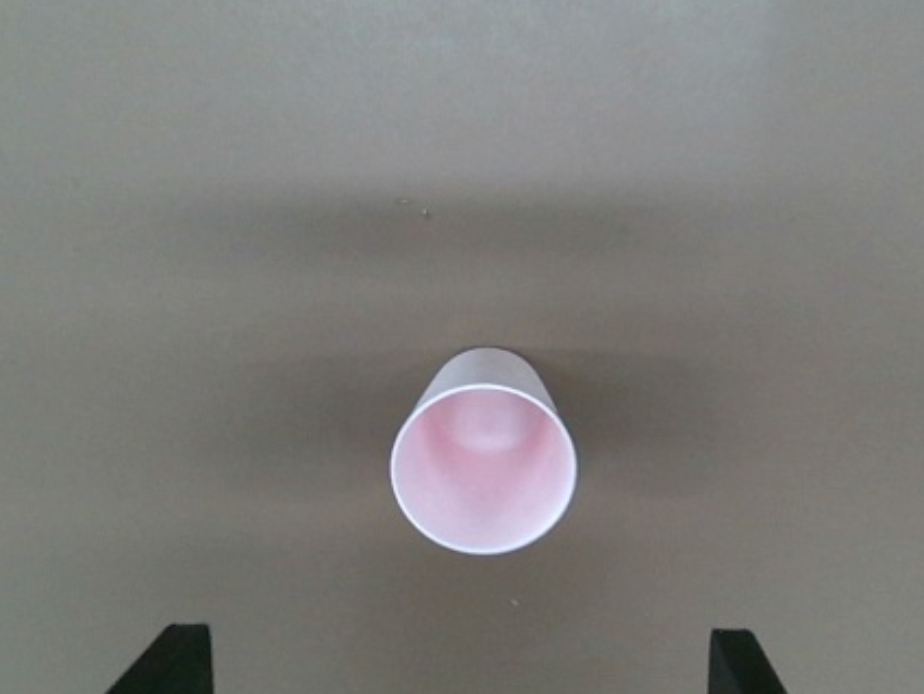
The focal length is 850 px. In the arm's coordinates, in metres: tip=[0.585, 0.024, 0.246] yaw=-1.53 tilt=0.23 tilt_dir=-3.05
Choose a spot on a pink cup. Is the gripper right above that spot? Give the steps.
Pink cup: at (483, 462)
Where the gripper would land: (488, 294)
Gap right in the image ≈ -0.004 m
Gap up in the image ≈ -0.080 m
Image right, in the arm's axes = (cos(yaw), sin(yaw)) = (cos(-1.53), sin(-1.53)) = (0.041, -0.999)
Image up, in the arm's axes = (-sin(yaw), cos(yaw)) = (0.999, 0.041)
Move = gap right × image right + gap up × image up = -0.004 × (0.041, -0.999) + (-0.080) × (0.999, 0.041) = (-0.080, 0.001) m
Goal = tip + move = (0.585, 0.024) + (-0.080, 0.001) = (0.505, 0.025) m
Length of the move = √((-0.080)² + 0.001²) = 0.080 m
Lined up (within 0.02 m)? 0.080 ≥ 0.02, so no
